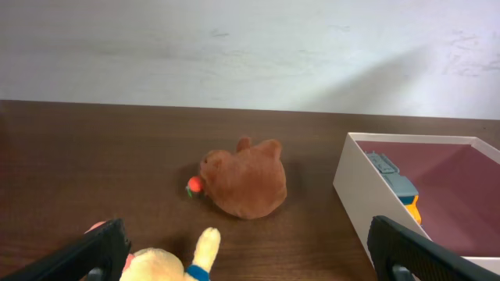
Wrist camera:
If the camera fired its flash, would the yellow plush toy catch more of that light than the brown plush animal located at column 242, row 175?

yes

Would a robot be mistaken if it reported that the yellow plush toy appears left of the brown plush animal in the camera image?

no

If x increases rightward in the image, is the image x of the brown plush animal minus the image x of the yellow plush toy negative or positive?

positive

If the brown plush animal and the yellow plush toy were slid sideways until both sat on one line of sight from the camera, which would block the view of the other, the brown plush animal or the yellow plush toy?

the yellow plush toy

